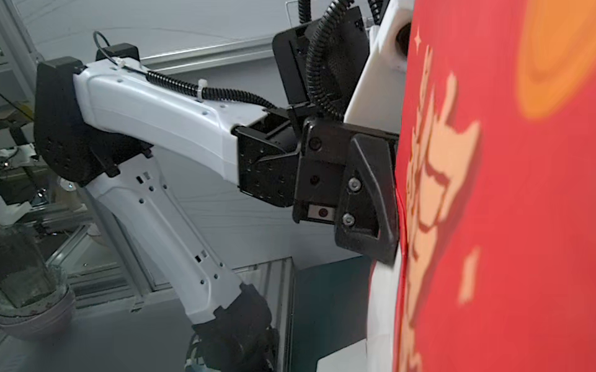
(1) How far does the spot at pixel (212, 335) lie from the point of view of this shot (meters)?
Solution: roughly 0.529 m
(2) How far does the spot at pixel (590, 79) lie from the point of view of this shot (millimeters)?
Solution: roughly 42 mm
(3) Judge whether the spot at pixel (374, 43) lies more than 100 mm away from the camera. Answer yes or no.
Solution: yes
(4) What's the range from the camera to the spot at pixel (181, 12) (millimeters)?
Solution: roughly 739 mm
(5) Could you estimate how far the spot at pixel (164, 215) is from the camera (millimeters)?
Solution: roughly 505 mm
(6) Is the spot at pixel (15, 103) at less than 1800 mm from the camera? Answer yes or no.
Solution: yes
